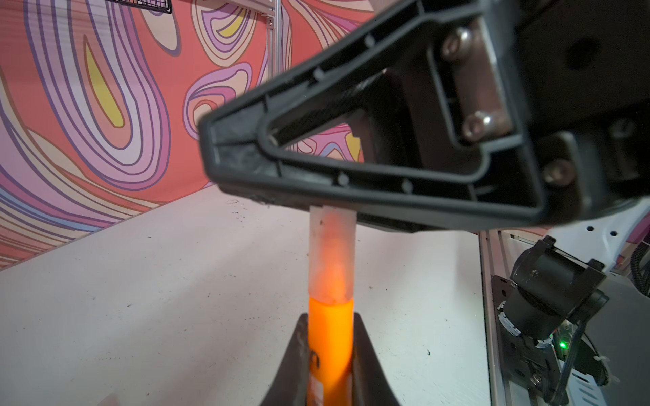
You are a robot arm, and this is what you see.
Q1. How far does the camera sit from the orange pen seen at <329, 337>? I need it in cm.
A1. 7.0 cm.

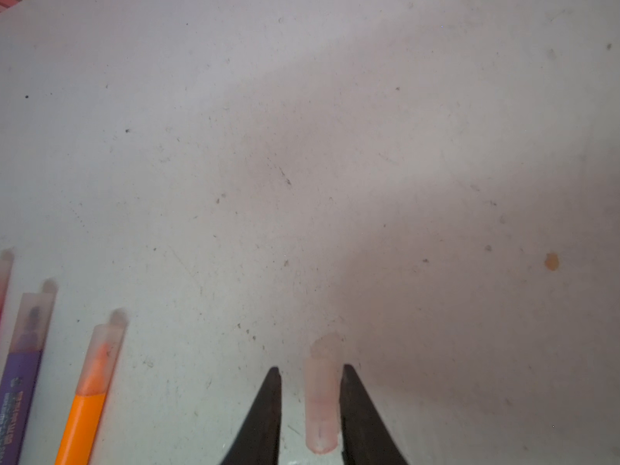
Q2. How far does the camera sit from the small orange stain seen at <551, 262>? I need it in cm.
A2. 13.0 cm.

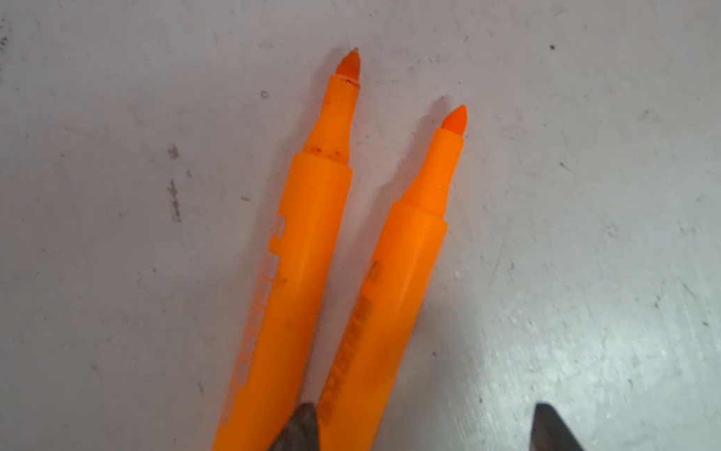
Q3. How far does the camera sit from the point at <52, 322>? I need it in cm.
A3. 12.3 cm.

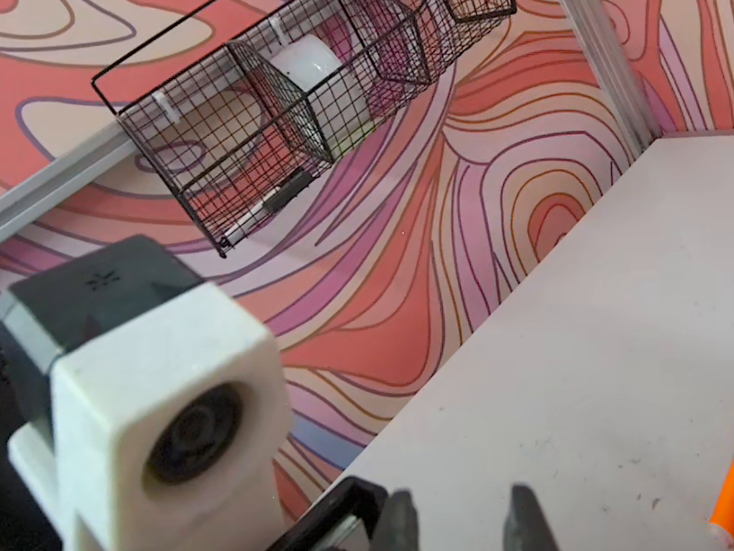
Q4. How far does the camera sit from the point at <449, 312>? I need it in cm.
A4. 75.2 cm.

